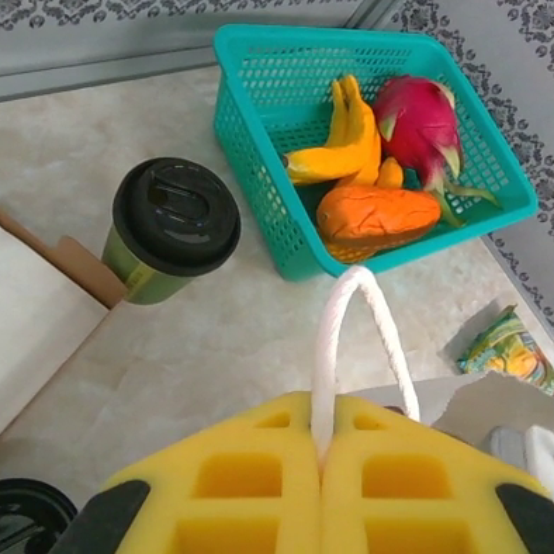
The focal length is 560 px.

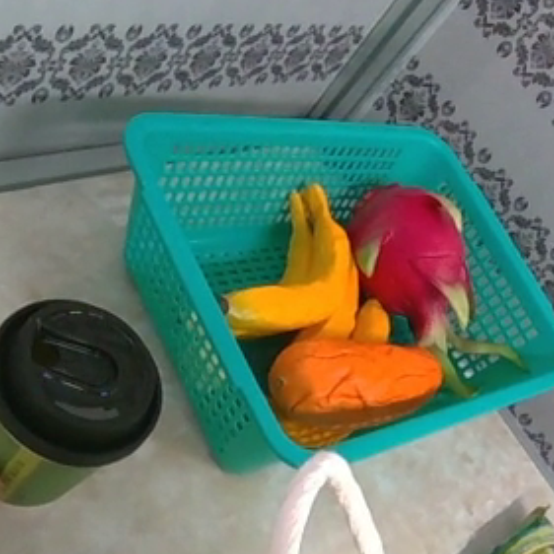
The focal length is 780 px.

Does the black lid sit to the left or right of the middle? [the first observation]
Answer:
left
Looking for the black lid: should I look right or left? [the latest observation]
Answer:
left
